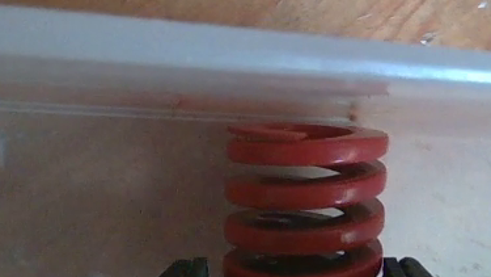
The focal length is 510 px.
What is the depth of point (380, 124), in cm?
12.0
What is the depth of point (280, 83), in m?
0.110
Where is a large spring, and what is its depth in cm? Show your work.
Location: (303, 264)
Edge pixels: (224, 265), (378, 270)
Size in pixels = √((378 - 224)² + (270 - 265)²) = 154 px
Actual size ≈ 2.7 cm
Distance = focal length × actual size / size in pixels = 510 × 2.7 / 154 = 8.9 cm
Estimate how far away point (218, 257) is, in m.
0.109
